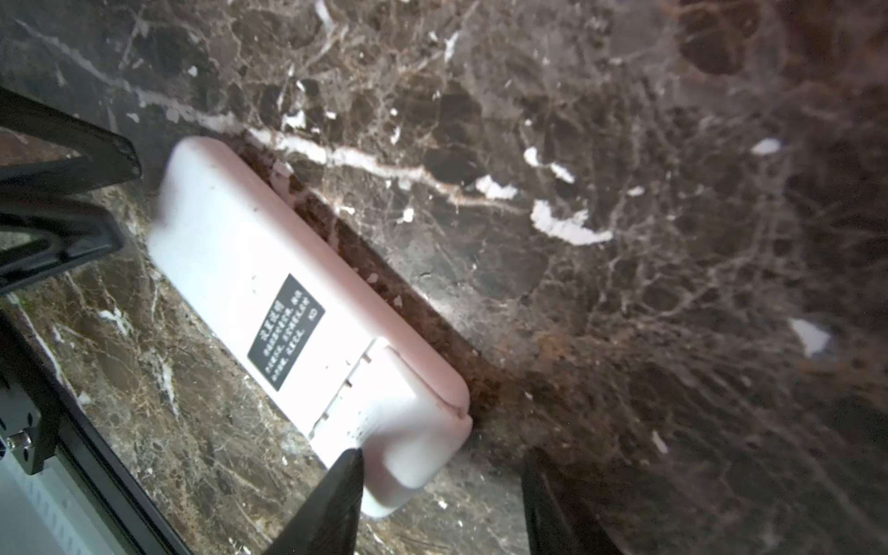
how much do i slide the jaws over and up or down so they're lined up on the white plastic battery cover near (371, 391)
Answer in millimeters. 19 millimeters to the left; 20 millimeters up
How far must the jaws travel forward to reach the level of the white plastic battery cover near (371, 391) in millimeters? 9 millimeters
